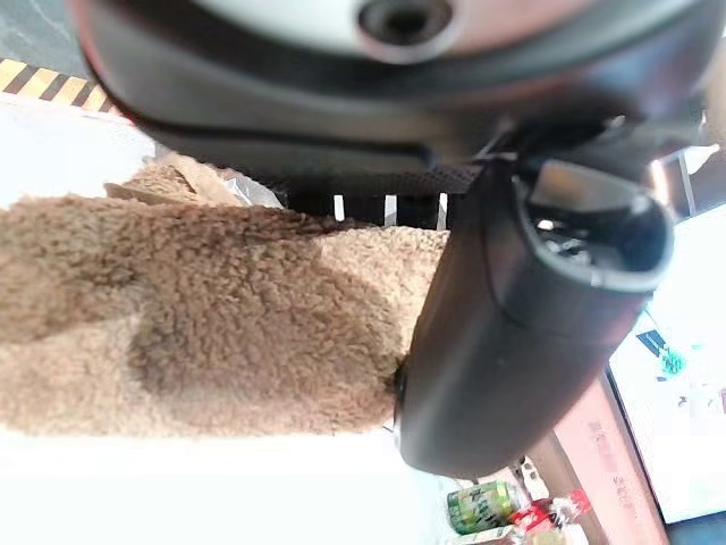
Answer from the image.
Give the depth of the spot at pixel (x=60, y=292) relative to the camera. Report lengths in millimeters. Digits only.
99

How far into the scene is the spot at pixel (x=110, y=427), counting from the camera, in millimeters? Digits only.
100

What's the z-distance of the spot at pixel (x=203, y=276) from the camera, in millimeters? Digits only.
104

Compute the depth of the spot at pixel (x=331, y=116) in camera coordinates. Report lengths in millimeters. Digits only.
54

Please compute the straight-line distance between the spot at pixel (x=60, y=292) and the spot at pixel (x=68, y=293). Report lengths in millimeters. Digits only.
2

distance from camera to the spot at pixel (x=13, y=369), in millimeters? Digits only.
97

